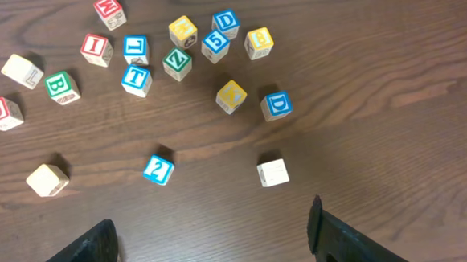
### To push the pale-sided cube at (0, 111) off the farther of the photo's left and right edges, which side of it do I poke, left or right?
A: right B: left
B

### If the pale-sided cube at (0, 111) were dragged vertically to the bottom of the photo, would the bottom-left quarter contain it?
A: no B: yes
B

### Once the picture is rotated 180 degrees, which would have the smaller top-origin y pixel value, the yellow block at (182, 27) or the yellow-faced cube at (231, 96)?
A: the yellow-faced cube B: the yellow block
A

